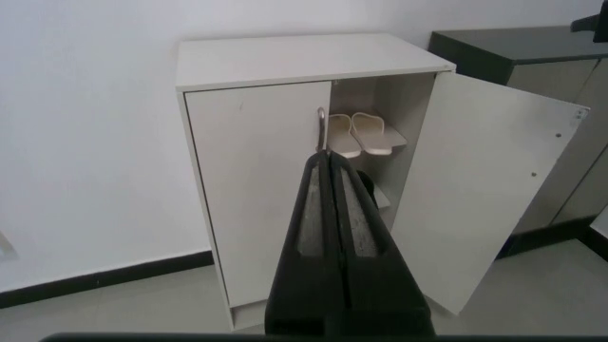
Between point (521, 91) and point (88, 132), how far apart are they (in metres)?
0.931

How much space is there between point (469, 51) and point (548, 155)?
0.329 m

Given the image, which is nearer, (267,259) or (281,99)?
(281,99)

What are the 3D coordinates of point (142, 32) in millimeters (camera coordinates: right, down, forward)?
(-348, -310, 673)

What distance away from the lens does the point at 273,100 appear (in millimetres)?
532

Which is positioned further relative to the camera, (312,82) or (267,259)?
(267,259)

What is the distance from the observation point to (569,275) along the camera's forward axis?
4.262 feet

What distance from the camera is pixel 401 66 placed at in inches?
23.02

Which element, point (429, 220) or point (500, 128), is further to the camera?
point (429, 220)

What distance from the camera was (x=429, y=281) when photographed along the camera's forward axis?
899 mm

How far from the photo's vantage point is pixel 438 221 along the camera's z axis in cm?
78.4

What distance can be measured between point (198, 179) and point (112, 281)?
2.484ft

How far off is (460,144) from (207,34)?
609 mm

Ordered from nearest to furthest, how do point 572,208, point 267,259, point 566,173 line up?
1. point 267,259
2. point 566,173
3. point 572,208

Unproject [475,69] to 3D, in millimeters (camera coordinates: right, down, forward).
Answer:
(413, -254, 743)

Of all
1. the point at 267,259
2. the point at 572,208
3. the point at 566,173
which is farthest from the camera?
the point at 572,208

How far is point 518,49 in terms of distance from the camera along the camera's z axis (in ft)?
2.370

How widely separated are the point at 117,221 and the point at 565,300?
5.419ft

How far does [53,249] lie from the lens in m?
0.931

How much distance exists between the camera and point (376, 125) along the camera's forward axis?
792 mm

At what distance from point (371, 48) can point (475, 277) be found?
2.006 feet

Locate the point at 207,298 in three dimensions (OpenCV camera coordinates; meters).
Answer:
(-0.323, 0.416, 1.056)

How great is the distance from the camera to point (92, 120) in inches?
29.45
